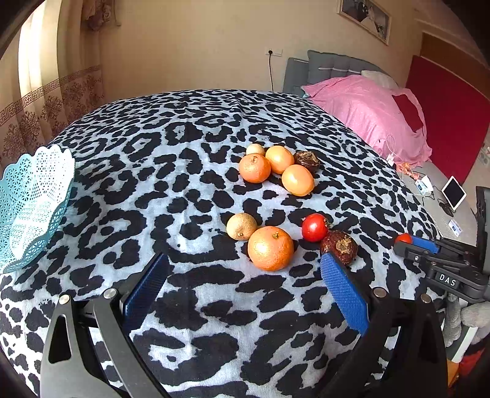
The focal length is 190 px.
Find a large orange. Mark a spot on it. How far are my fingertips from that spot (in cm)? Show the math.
Where the fingertips would meet: pixel (243, 250), depth ≈ 13.1 cm
Large orange: pixel (271, 249), depth ≈ 14.7 cm
Ahead = object depth - fingertip depth = 14.7 - 13.1 = 1.6 cm
Right of the fingertips ≈ 2.3 cm
Down from the fingertips ≈ 0.4 cm
Total distance = √(ahead² + right² + down²) = √(1.6² + 2.3² + 0.4²) = 2.8 cm
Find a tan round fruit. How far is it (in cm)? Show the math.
Location: (240, 227)
Edge pixels: (232, 237), (250, 214)
Span in the image = √((250 - 232)² + (237 - 214)²) = 29 px
Physical span ≈ 2.7 cm
Depth = focal length × physical span / span in the image = 190 × 2.7 / 29 = 17.7 cm
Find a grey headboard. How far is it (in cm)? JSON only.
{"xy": [324, 65], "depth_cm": 131.2}
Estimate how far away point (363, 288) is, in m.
0.068
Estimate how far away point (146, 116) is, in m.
0.342
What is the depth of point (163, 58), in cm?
112.2
